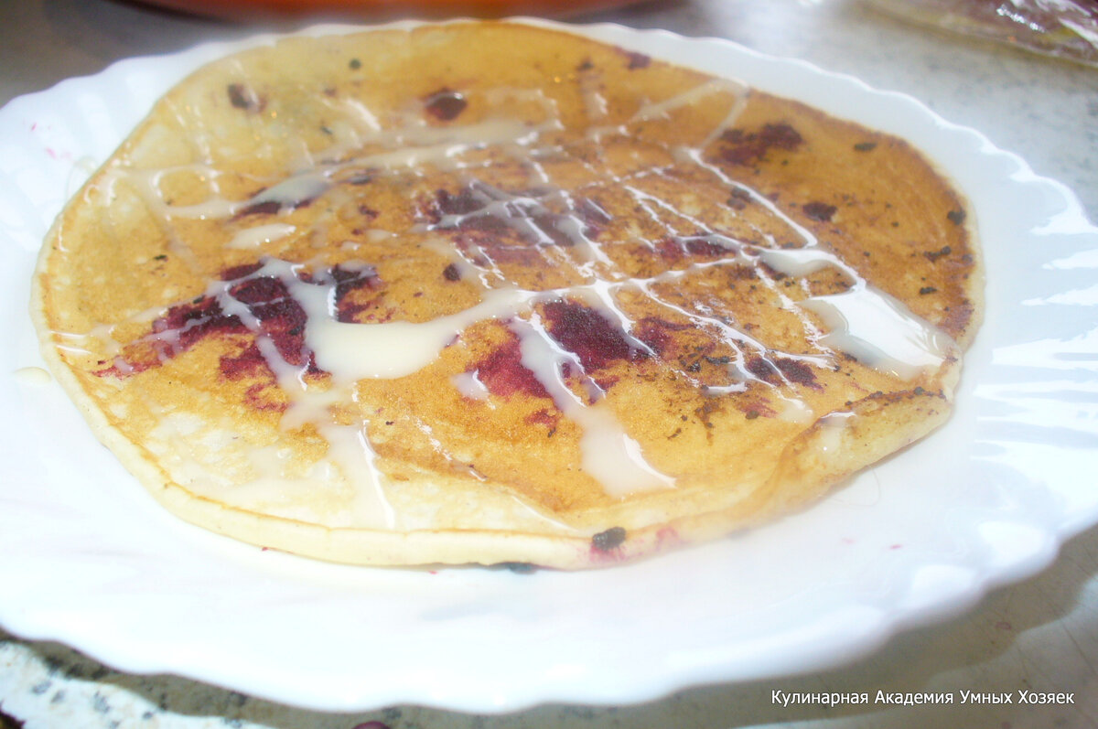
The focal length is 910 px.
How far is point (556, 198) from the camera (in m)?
0.210
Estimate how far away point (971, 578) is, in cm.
12.8
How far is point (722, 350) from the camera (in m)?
0.171
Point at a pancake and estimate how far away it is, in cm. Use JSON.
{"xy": [500, 299], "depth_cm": 18.0}
